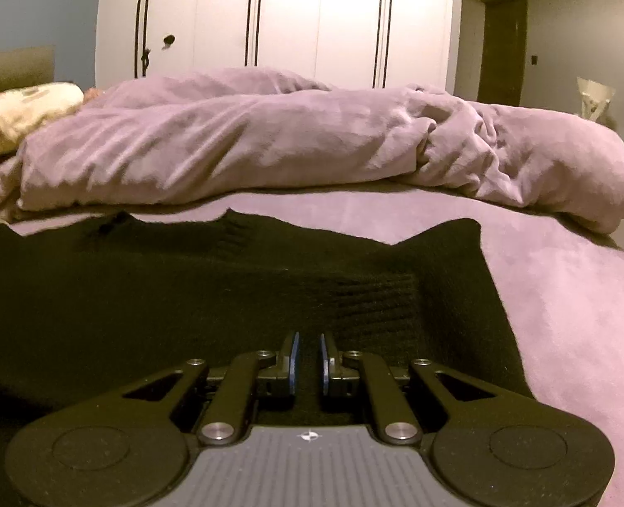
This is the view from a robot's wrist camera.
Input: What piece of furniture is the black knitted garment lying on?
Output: bed
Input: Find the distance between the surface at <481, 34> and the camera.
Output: 2.50 m.
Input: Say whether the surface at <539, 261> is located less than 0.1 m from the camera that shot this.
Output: No.
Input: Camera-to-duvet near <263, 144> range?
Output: 0.37 m.
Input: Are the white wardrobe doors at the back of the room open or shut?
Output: shut
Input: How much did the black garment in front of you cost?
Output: I can't tell the price of the black garment from what I see.
